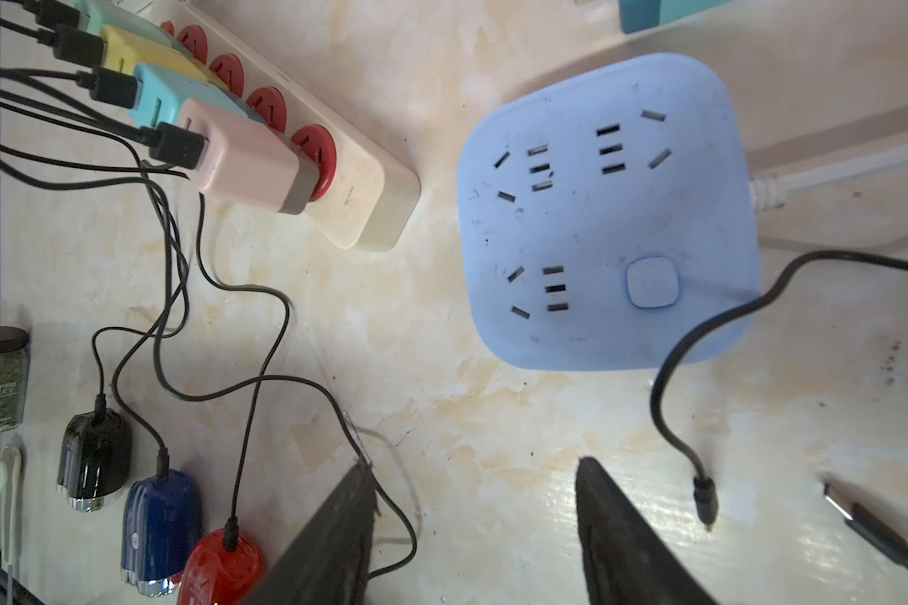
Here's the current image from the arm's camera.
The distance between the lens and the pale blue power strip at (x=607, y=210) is 0.127 metres.
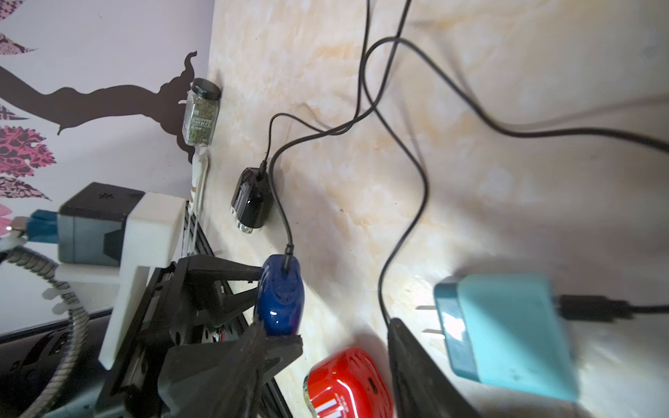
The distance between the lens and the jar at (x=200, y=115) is 0.408 metres.
